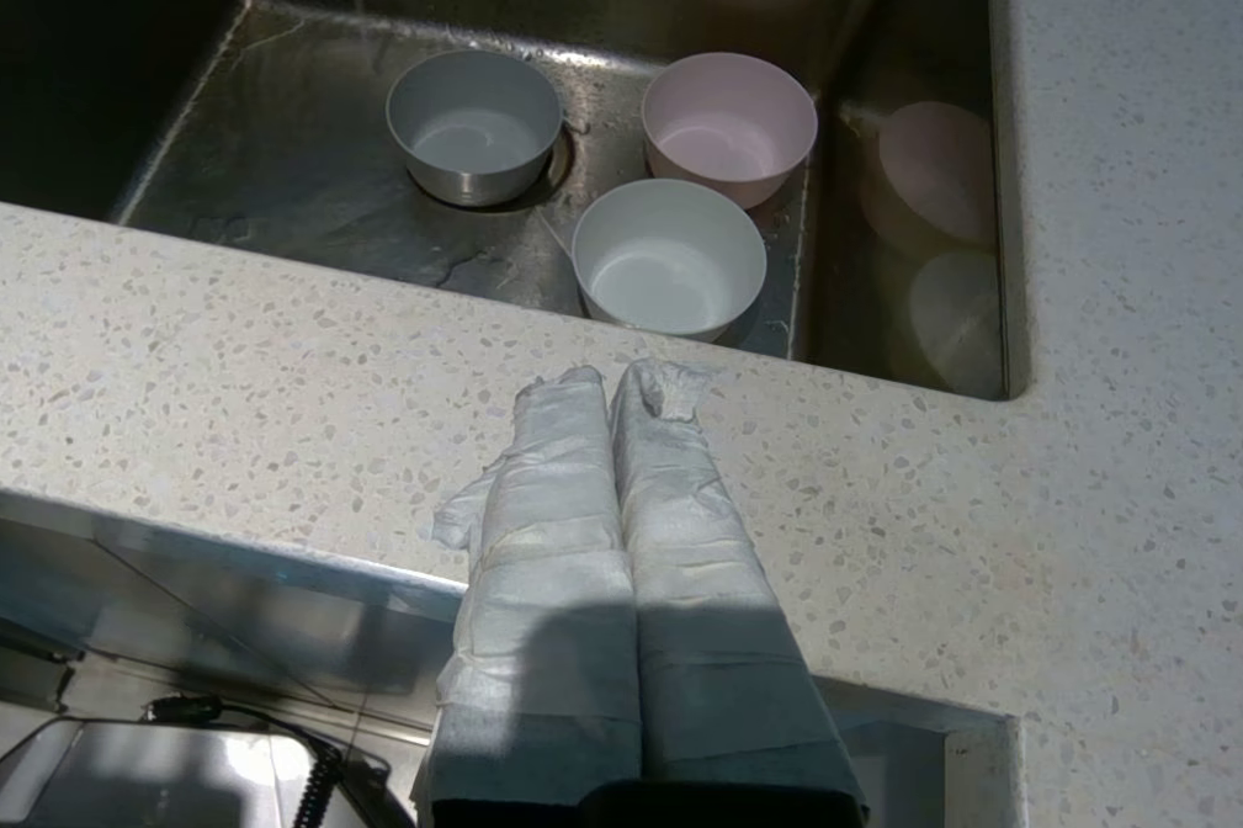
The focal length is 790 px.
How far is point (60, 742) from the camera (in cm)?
76.0
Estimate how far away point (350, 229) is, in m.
0.576
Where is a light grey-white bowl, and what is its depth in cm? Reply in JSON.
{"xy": [472, 102], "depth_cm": 62.0}
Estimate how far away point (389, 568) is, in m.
0.223
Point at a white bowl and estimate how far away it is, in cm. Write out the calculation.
Position in the image: (669, 250)
Opposite edges: (573, 239), (764, 273)
Size in the image = √((764 − 573)² + (273 − 239)²) = 194 px
True size ≈ 12.6 cm
Depth = focal length × true size ÷ size in the image = 790 × 12.6 ÷ 194 = 51.3 cm
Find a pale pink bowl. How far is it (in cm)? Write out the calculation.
Position in the image: (729, 109)
Opposite edges: (644, 95), (808, 153)
Size in the image = √((808 − 644)² + (153 − 95)²) = 174 px
True size ≈ 13.0 cm
Depth = focal length × true size ÷ size in the image = 790 × 13.0 ÷ 174 = 59.0 cm
